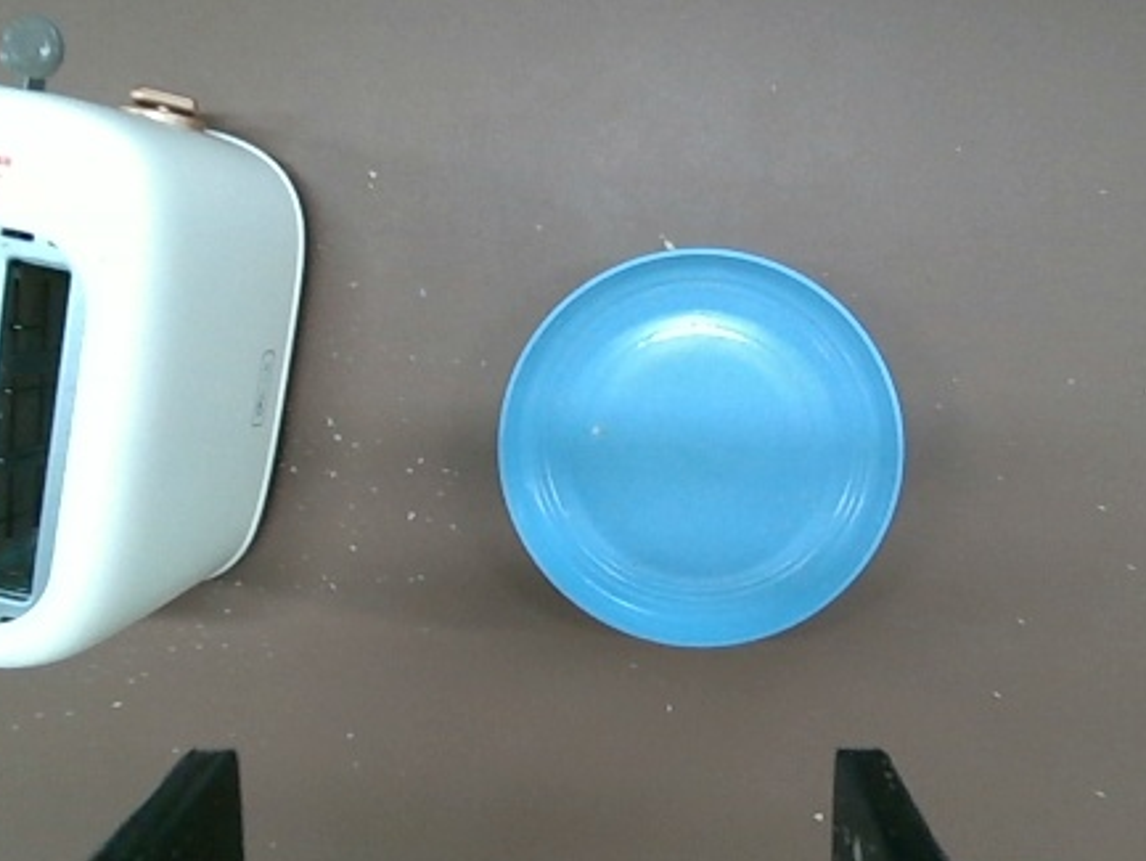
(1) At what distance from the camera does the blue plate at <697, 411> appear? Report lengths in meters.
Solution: Around 0.515 metres
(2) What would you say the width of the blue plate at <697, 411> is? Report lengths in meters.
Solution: Around 0.196 metres
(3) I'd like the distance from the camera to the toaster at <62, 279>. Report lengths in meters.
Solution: Around 0.393 metres
